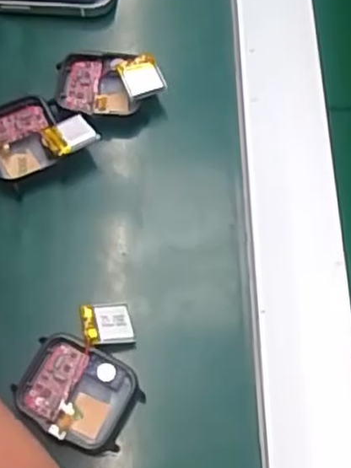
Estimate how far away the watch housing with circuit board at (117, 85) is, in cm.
32.1
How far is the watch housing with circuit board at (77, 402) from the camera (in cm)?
26.6
